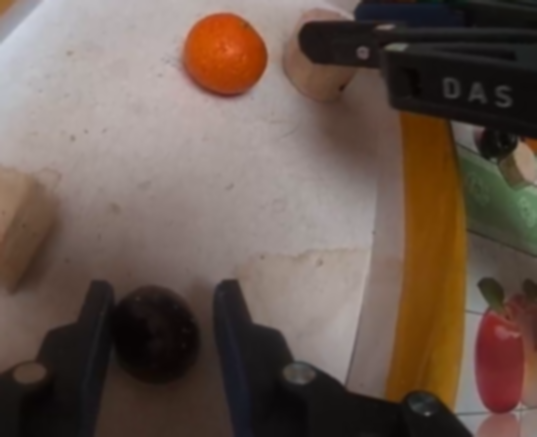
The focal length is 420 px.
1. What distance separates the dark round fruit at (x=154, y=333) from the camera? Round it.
10 centimeters.
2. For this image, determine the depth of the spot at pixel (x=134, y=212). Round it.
14 centimeters.
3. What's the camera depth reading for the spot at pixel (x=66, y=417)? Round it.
6 centimeters.
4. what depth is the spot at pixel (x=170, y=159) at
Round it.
16 centimeters.
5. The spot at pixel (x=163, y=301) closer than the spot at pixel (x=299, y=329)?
Yes.
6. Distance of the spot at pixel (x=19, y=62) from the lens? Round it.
14 centimeters.
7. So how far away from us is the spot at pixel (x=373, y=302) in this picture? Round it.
16 centimeters.
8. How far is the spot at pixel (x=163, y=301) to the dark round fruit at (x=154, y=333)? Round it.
1 centimeter.
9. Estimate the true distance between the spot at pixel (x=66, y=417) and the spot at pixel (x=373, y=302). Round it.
12 centimeters.
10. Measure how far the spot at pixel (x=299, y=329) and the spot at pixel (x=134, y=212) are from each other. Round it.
7 centimeters.
